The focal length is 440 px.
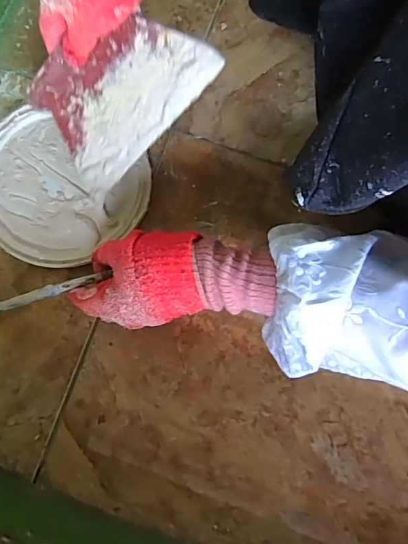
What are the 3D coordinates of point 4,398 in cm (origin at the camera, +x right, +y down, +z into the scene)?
(-19.1, 11.7, 41.2)

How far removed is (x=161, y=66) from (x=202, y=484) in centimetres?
37.9

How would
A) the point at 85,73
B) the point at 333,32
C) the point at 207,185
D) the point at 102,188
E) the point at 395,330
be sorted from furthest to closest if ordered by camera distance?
the point at 207,185
the point at 102,188
the point at 85,73
the point at 395,330
the point at 333,32

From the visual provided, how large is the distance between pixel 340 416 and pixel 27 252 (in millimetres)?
341

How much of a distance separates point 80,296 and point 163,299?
8.4 cm

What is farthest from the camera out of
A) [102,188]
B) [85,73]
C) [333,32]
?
[102,188]

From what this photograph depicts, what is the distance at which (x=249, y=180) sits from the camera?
0.469 m

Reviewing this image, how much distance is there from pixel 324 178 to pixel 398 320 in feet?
0.337

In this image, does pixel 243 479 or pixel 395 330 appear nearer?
pixel 395 330

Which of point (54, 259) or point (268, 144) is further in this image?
point (268, 144)

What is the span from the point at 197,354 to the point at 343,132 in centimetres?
26.4

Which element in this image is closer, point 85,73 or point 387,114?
point 387,114

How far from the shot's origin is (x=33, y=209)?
0.424 metres

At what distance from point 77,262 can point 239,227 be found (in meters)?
0.171

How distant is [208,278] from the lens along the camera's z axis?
347mm

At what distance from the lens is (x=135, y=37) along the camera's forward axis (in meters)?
0.346

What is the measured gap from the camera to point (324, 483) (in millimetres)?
460

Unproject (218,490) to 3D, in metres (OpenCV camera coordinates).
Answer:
(0.009, 0.195, 0.440)

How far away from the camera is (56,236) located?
1.393ft

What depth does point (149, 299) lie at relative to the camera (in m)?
0.355

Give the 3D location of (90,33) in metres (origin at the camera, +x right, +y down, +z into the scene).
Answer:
(-0.089, -0.190, 0.316)

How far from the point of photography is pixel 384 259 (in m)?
0.340

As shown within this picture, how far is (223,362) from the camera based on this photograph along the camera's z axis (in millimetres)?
449
